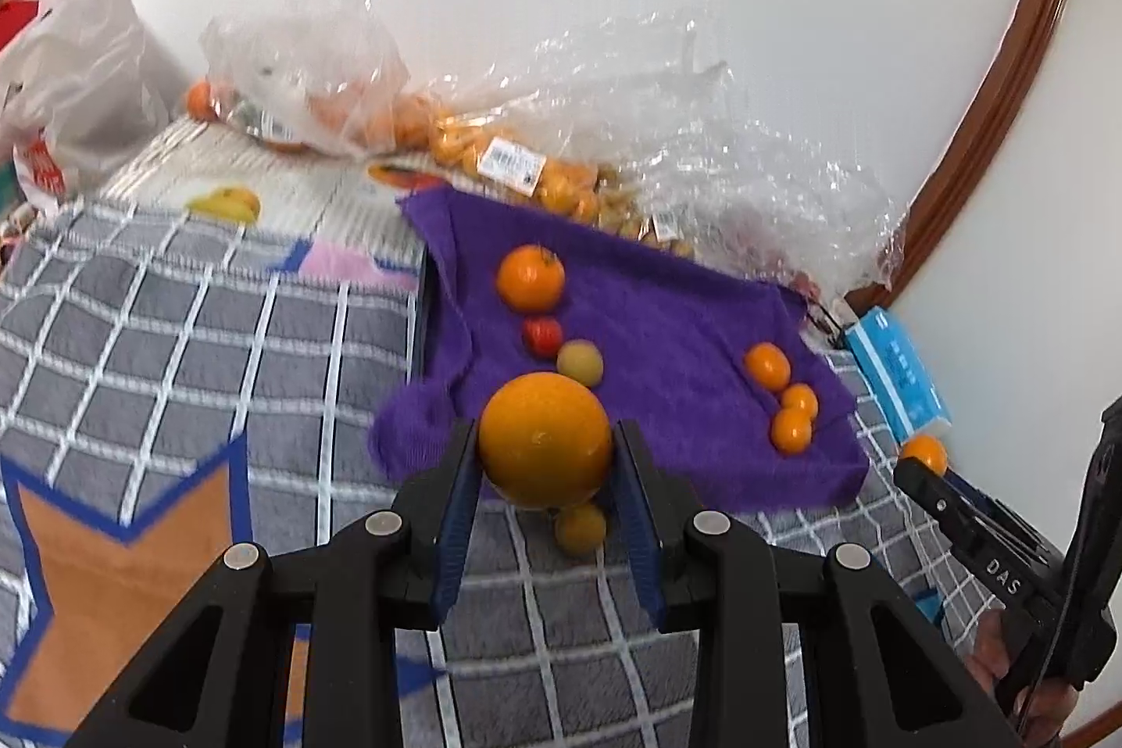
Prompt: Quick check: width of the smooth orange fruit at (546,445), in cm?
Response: About 3.1 centimeters.

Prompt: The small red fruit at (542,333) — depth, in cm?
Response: 27.2 centimeters from the camera.

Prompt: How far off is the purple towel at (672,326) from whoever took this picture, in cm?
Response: Looks like 37.1 centimeters.

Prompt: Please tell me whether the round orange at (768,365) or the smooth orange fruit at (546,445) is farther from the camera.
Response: My answer is the round orange.

